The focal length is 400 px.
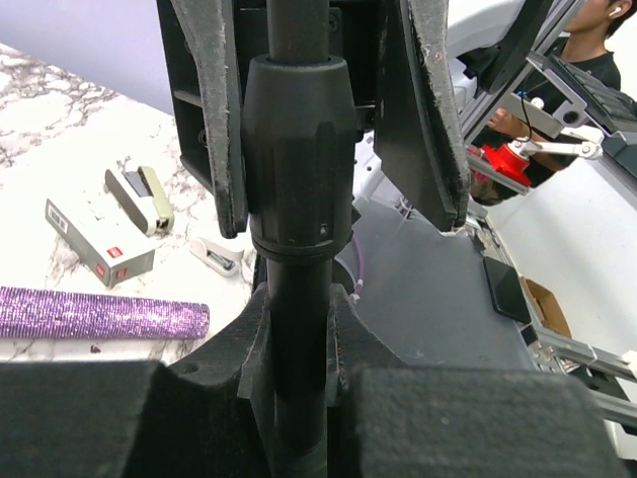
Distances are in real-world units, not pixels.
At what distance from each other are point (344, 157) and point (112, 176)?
0.481 metres

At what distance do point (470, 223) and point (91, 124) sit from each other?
80.2 cm

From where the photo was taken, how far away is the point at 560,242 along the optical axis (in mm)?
2417

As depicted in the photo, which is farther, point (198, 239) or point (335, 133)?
point (198, 239)

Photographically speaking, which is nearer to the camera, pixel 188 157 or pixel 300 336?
pixel 300 336

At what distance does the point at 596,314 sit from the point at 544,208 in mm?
808

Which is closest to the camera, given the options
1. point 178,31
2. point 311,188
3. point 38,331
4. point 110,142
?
point 311,188

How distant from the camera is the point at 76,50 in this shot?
0.636m

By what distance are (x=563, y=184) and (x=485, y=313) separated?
228.0cm

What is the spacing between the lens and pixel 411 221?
0.831m

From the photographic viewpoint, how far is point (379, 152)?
0.133m

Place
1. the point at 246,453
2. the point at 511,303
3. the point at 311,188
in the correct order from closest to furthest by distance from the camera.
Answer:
1. the point at 246,453
2. the point at 311,188
3. the point at 511,303

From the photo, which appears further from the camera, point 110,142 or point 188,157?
point 110,142

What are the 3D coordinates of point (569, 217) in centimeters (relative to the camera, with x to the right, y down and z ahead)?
(155.1, -13.5, 241.5)

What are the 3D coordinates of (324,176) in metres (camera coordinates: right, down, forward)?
(0.001, -0.013, 0.086)

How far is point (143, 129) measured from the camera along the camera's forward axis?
24.55 inches

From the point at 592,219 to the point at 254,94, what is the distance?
272.4 centimetres

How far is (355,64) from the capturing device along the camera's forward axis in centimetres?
13.9

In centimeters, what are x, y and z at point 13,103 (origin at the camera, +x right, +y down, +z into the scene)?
(-40.8, -18.1, 53.0)

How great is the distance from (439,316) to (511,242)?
2.408 m

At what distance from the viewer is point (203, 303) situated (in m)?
0.416

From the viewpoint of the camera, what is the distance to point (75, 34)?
62.2 centimetres

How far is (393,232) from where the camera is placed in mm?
761
